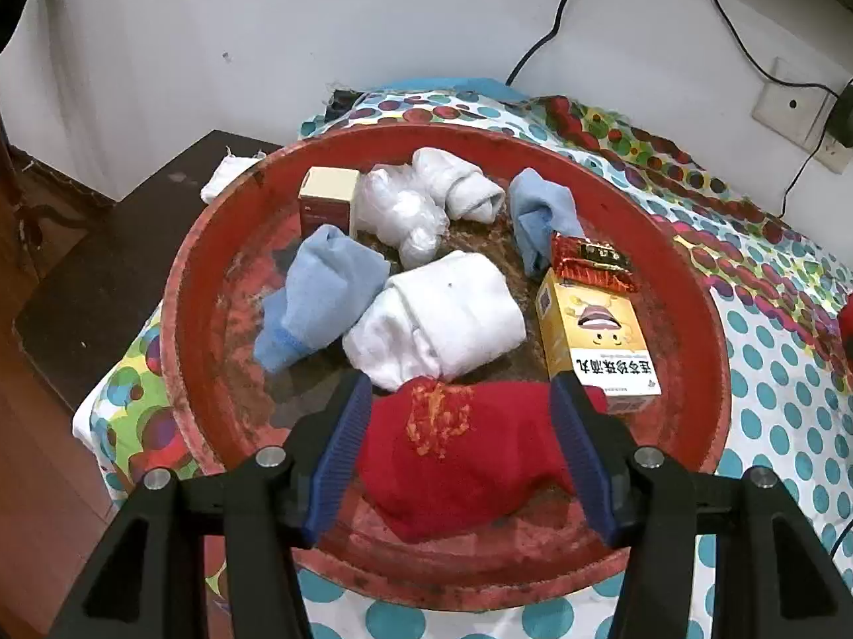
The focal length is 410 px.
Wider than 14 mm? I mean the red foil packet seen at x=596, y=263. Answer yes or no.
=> yes
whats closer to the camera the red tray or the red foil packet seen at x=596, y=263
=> the red tray
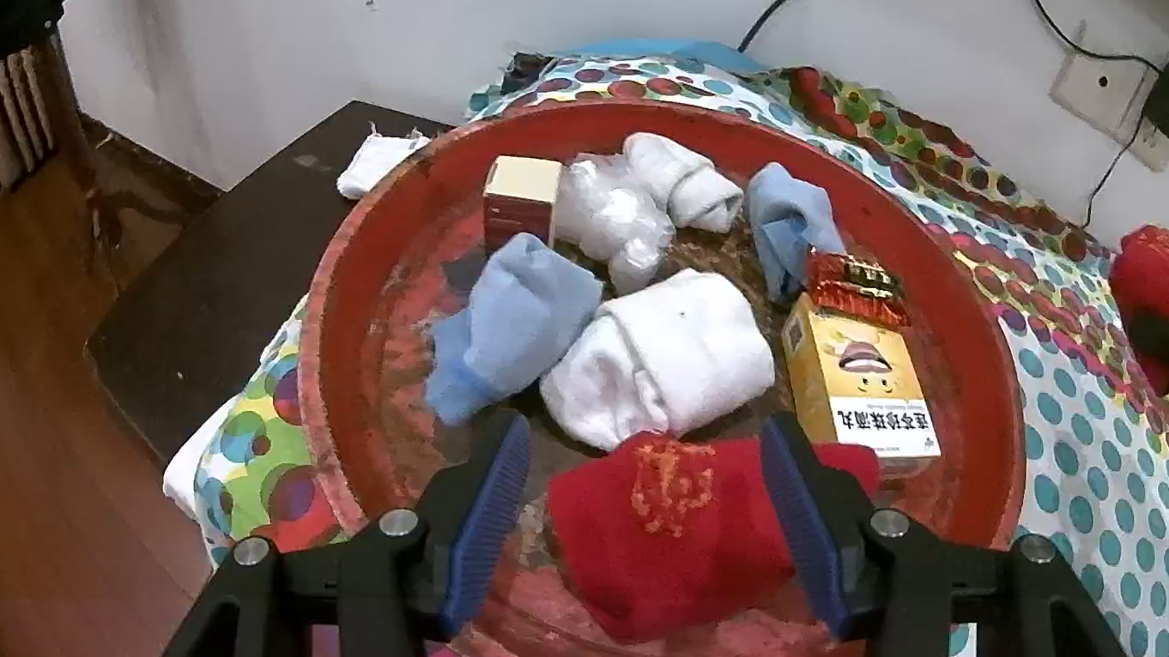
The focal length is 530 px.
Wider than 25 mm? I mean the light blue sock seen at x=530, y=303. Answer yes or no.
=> yes
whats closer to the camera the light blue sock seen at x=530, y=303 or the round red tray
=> the light blue sock
